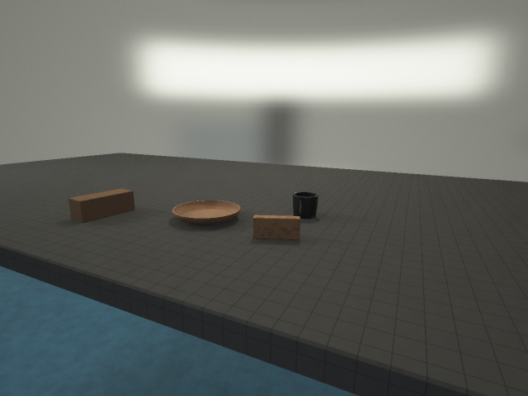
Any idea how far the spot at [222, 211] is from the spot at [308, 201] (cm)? 13.7
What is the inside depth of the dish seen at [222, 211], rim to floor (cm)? 1.2
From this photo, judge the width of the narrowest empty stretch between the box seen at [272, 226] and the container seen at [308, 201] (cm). 7.6
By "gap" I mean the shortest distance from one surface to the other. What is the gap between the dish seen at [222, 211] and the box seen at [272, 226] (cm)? 5.2
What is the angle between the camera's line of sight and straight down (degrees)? 76
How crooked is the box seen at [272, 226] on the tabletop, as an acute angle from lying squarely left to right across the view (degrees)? 3
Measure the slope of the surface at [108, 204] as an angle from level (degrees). 90
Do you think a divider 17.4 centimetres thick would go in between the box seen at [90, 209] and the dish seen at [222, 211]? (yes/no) No
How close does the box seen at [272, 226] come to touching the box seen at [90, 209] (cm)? 23.0
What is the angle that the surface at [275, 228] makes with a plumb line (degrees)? 0
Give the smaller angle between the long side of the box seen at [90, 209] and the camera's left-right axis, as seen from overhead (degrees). 57
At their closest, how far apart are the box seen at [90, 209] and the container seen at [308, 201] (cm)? 25.9
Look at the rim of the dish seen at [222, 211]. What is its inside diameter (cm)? 9.7
